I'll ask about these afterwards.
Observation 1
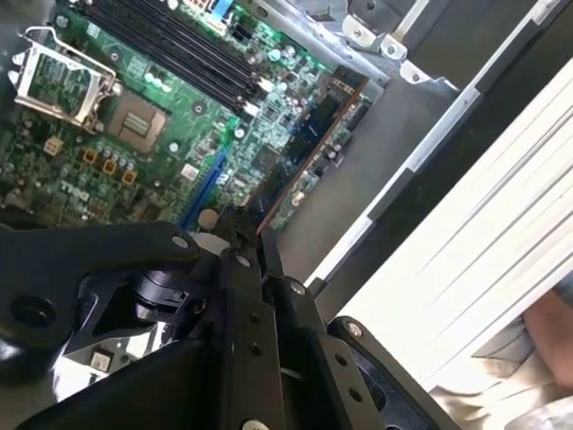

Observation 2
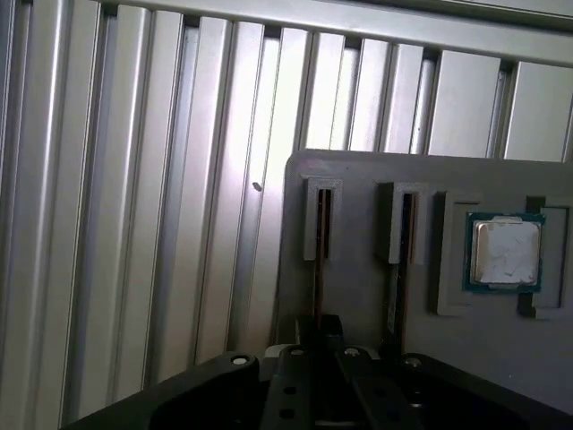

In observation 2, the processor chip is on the right.
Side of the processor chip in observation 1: left.
